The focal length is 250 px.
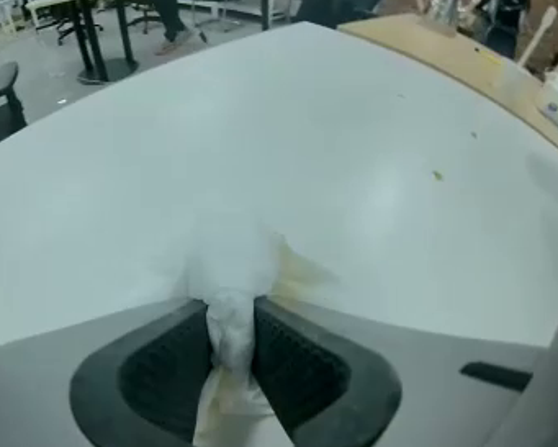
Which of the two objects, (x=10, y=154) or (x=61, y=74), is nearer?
(x=10, y=154)

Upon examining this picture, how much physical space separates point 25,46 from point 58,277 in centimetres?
446.5

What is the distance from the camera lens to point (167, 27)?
1641 mm

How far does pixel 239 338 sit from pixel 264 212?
0.235 ft

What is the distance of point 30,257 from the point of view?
9.8cm

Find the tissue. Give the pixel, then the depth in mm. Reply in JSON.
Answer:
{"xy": [236, 262], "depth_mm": 121}

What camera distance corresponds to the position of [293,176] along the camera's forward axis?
16.9 centimetres

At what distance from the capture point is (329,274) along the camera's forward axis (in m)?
0.134

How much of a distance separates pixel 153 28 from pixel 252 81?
11.196 ft

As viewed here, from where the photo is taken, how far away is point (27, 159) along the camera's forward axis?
0.128 meters

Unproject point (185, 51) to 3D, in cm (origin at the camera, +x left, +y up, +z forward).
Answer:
(85.9, 166.8, 191.6)

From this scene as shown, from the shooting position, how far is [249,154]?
0.567 ft

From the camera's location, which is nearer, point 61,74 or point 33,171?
point 33,171

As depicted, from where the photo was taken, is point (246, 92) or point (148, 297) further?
point (246, 92)

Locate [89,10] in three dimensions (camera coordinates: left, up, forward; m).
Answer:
(1.269, 1.462, 0.990)

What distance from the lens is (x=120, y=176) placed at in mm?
141

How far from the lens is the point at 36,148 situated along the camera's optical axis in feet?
0.445

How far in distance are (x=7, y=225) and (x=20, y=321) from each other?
2.71 inches
